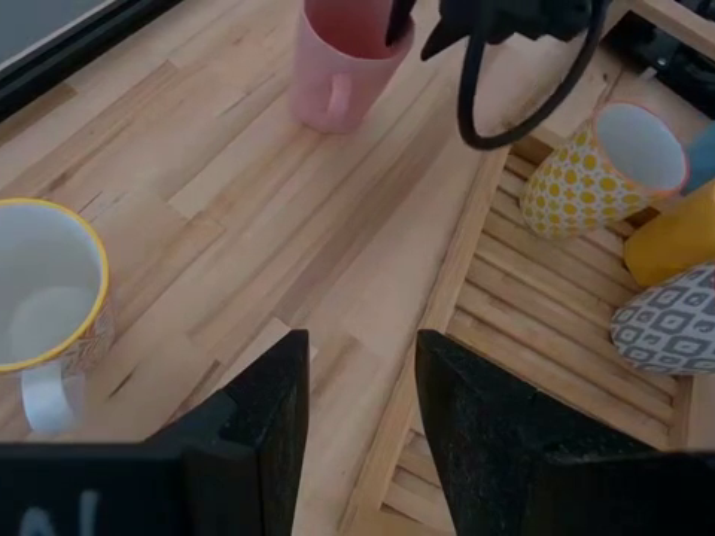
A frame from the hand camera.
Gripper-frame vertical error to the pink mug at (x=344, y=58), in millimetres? 82 mm up
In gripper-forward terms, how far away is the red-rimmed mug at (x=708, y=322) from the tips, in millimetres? 209 mm
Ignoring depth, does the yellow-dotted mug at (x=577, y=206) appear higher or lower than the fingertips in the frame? higher
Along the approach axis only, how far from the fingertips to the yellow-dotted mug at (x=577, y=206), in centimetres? 28.9 cm
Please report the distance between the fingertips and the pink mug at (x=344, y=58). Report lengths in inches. 11.4 in
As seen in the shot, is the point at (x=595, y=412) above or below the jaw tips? below
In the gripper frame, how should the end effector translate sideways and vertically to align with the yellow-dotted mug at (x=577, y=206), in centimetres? 19.2 cm right, then 2.7 cm down
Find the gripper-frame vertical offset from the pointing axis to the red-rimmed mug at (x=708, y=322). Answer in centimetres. 9.2 cm down
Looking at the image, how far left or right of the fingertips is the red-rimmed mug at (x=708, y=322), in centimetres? 25.8 cm right
